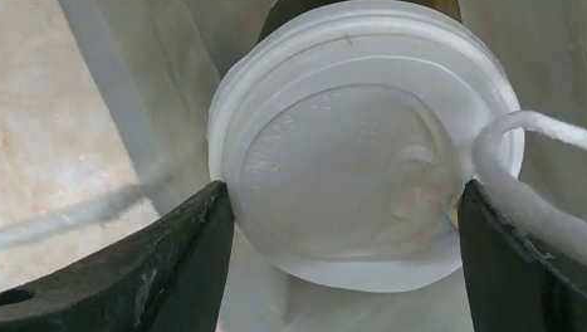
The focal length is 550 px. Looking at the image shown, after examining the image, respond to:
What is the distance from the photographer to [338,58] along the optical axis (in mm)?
126

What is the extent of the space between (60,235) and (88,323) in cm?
31.3

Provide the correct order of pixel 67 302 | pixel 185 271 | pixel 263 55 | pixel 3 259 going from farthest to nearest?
pixel 3 259 → pixel 263 55 → pixel 185 271 → pixel 67 302

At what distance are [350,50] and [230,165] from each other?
0.043 meters

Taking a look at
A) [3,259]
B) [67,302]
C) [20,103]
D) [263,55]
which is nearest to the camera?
[67,302]

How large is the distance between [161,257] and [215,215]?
1.25 inches

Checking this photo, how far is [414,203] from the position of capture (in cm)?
14.4

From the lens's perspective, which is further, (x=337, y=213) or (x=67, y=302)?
(x=337, y=213)

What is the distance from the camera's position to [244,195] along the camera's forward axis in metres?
0.146

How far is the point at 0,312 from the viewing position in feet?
0.230

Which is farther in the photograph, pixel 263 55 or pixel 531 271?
pixel 263 55

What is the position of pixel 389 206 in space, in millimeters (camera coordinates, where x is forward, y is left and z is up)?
(146, -26, -11)

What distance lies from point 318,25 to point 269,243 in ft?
0.201

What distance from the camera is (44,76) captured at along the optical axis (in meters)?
0.331

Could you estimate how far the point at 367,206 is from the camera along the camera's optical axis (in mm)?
146

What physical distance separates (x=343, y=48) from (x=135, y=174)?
270 mm

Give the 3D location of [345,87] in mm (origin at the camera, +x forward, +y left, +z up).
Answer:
(130, -13, 19)

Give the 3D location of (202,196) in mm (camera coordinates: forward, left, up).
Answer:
(130, 20, -7)

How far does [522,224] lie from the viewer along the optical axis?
106mm

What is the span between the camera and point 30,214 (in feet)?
1.151

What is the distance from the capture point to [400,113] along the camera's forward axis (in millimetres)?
133

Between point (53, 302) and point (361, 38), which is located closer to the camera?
point (53, 302)
